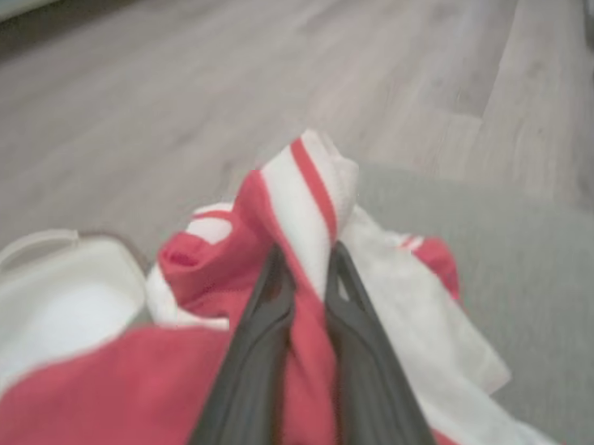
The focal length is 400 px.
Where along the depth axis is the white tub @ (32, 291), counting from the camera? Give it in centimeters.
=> ~56.6 cm
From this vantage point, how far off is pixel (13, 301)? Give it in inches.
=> ~21.8 in
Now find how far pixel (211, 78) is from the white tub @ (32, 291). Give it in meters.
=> ~0.857 m
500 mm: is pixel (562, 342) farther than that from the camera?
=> no
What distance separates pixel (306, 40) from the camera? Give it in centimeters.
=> ~139.9 cm
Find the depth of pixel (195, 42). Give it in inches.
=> ~55.5 in
